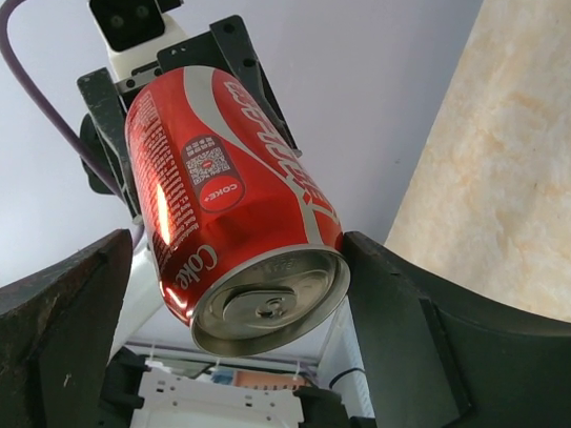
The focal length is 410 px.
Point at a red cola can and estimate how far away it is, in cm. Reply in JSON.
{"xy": [244, 232], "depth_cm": 11.4}
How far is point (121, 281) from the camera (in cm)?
13.5
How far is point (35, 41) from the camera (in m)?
0.57
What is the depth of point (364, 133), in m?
0.64
